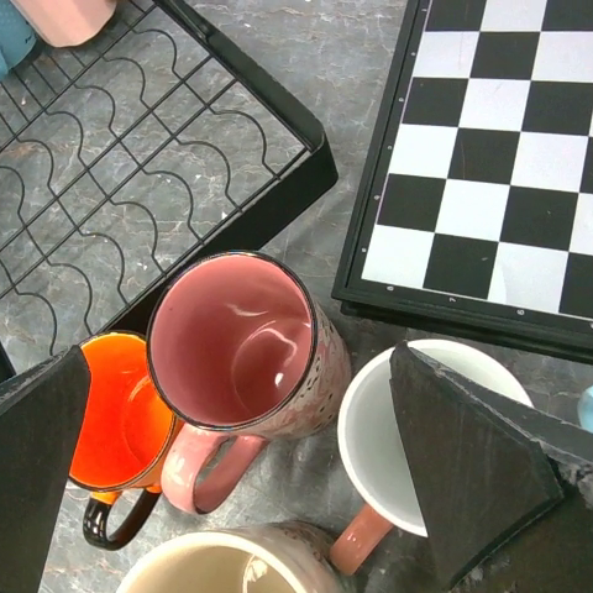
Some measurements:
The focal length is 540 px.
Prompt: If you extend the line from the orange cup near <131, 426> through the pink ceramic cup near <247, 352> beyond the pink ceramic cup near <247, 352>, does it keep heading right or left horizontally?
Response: Right.

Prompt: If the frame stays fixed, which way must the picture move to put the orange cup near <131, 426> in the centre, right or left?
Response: Right.

